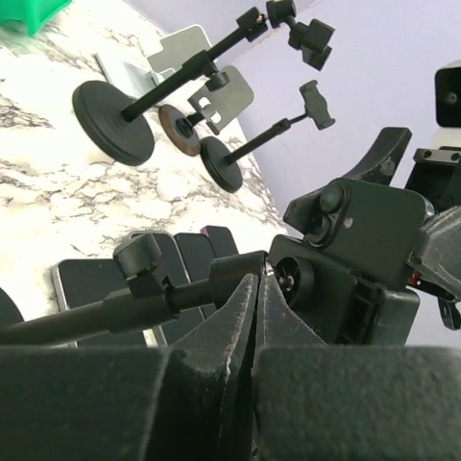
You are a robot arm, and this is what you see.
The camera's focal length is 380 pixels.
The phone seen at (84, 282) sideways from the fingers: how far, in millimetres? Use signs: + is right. -157
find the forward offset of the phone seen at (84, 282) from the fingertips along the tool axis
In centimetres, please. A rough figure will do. 9
